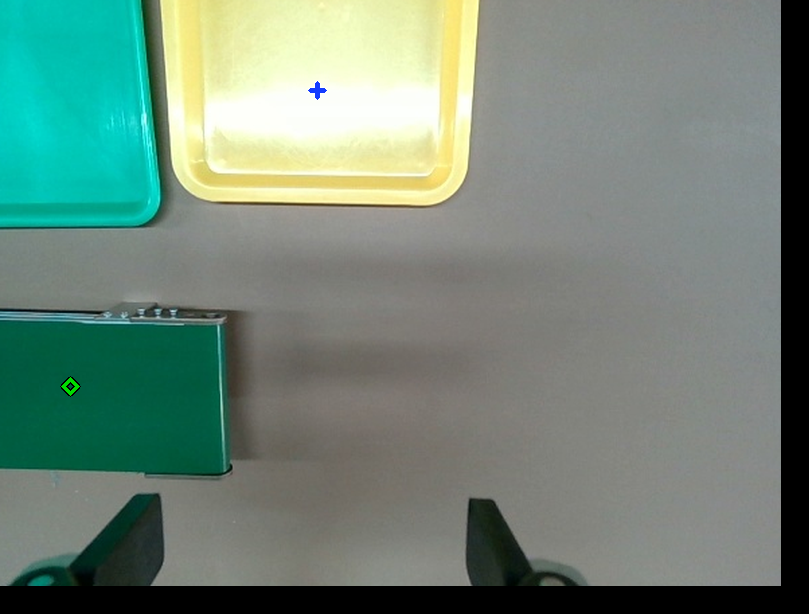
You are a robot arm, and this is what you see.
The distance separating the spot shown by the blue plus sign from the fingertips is 0.409 m.
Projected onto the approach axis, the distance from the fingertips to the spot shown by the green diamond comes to 0.311 m.
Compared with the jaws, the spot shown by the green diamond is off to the left.
